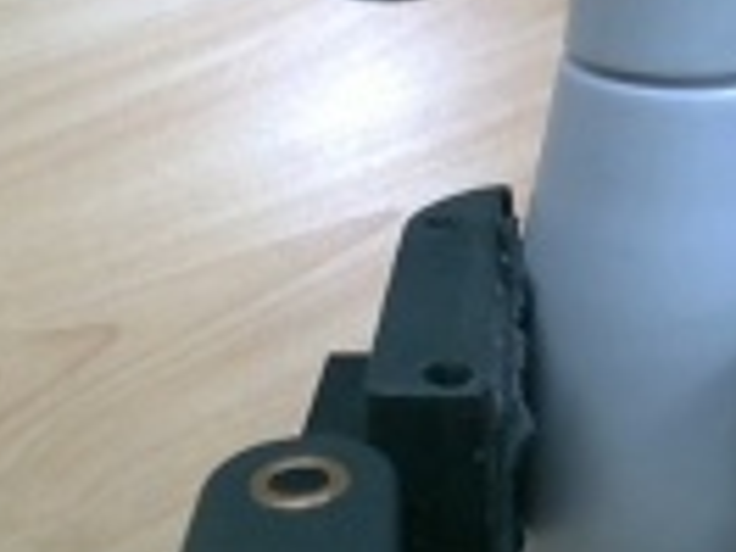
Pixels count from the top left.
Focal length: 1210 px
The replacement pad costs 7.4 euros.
Operator: How much distance separates the camera from the spot near [666, 253]?
Robot: 87 mm
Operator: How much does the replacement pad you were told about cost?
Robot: 7.4 euros
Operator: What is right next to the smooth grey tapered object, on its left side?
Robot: A black gripper finger.
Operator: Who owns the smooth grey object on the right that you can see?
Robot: I can't tell from the photo.
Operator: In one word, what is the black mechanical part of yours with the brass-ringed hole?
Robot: Gripper
